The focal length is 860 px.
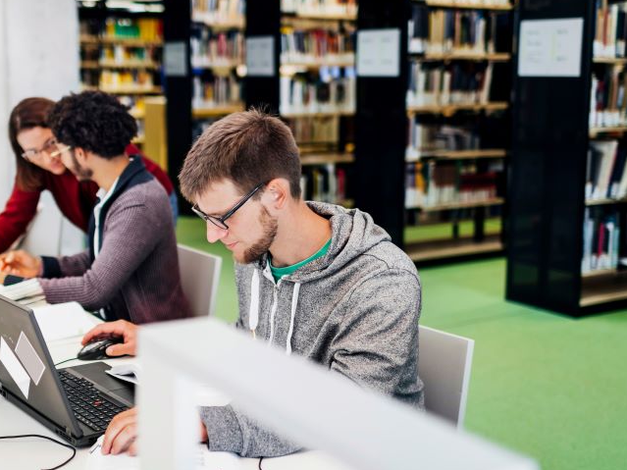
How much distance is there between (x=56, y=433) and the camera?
1.67 metres

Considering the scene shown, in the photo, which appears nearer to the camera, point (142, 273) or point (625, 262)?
point (142, 273)

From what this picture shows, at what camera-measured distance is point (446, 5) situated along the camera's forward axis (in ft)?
20.1

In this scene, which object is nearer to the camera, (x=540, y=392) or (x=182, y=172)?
(x=182, y=172)

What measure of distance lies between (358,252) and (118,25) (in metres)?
10.5

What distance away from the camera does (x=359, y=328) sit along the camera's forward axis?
5.39ft

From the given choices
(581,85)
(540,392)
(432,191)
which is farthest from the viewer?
(432,191)

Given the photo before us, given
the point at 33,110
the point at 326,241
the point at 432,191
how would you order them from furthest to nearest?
1. the point at 432,191
2. the point at 33,110
3. the point at 326,241

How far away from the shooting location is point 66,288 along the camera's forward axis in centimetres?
254

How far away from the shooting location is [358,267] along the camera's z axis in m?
1.71

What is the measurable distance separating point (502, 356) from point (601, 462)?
118cm

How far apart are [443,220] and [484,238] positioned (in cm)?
44

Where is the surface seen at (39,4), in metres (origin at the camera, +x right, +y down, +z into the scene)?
(-1.55, -1.31, 4.74)

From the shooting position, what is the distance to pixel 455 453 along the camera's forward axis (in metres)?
0.57

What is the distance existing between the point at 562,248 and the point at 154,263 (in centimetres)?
299

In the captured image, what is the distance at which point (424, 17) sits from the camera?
594 centimetres

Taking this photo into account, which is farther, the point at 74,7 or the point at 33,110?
the point at 74,7

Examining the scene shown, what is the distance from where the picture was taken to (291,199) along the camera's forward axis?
1757 millimetres

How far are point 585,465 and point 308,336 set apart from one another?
5.50ft

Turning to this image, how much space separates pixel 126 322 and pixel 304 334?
63cm

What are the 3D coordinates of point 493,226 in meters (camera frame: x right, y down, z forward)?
(1.60, -0.08, 7.87)

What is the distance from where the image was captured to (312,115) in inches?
289

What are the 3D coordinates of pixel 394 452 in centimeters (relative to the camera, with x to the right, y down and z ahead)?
(5, 14, 56)
